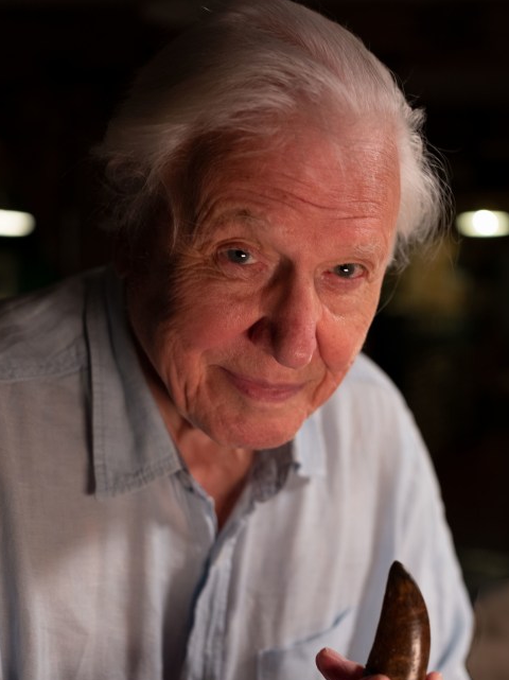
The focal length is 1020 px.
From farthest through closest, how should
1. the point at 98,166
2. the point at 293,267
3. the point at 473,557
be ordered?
the point at 473,557 → the point at 98,166 → the point at 293,267

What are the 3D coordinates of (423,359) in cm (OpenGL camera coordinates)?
(180, -20, -1078)

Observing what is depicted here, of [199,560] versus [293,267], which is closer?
[293,267]

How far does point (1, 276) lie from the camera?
9.19m

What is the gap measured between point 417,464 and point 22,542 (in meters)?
0.62

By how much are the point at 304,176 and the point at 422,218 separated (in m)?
0.33

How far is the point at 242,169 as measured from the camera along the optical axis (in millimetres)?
1047

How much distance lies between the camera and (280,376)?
112 cm

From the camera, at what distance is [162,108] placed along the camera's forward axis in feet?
3.54

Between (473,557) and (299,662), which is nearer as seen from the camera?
(299,662)

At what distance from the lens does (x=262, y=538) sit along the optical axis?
1.35m

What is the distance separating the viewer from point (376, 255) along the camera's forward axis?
1099 mm

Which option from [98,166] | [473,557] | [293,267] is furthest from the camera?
[473,557]

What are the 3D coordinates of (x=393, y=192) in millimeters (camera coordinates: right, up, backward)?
(151, 159, -1112)

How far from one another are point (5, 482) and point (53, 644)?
0.65ft

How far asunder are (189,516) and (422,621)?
1.31 ft

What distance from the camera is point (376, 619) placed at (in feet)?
4.70

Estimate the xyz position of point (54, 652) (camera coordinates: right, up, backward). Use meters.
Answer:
(-0.23, -0.37, -1.18)

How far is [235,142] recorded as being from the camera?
1.05 m

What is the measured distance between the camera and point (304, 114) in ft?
3.43

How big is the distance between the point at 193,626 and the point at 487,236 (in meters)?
13.1

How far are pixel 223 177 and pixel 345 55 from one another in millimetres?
186

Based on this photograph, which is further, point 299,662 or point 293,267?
point 299,662
